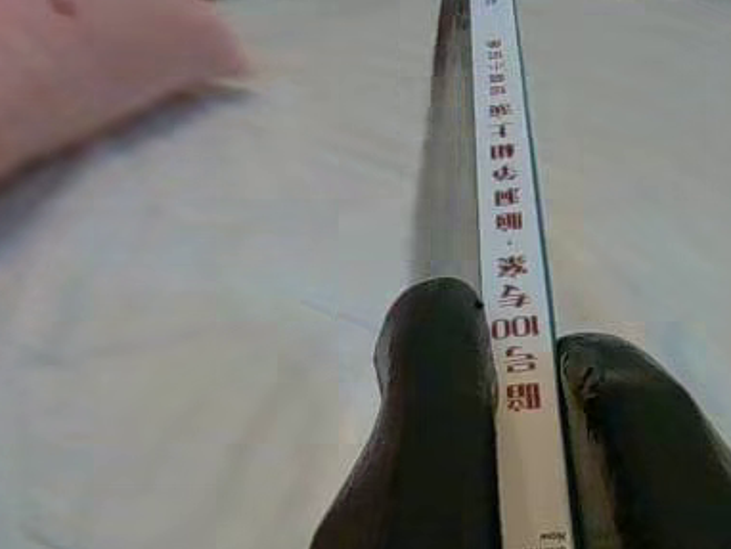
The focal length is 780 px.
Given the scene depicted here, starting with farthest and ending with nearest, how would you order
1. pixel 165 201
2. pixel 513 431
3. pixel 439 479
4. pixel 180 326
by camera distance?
pixel 165 201 > pixel 180 326 > pixel 513 431 > pixel 439 479

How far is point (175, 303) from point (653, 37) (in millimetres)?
634

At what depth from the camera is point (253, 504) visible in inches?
11.08

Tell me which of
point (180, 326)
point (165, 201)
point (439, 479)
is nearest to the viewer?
point (439, 479)

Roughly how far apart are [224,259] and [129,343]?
2.87 inches

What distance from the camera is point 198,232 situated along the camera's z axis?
16.43 inches

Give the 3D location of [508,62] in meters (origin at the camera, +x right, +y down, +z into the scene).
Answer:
(0.024, -0.036, 0.129)

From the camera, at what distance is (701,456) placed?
0.217 feet

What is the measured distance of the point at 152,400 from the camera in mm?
317

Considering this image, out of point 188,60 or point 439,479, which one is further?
point 188,60

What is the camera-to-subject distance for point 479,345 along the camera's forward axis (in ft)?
0.29

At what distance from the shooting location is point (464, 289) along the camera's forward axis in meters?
0.10

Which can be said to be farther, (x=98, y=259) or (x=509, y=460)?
(x=98, y=259)

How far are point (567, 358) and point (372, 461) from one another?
29 millimetres

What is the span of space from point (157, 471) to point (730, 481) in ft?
0.84

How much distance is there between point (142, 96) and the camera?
18.69 inches

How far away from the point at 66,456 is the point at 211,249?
137 mm

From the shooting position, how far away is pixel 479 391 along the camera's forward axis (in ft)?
0.26

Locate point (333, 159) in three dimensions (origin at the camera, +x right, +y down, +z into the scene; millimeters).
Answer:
(-19, -72, 499)

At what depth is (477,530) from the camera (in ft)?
0.20

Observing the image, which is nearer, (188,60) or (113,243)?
(113,243)

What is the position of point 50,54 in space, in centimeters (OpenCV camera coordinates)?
(-15.0, -10.6, 39.7)
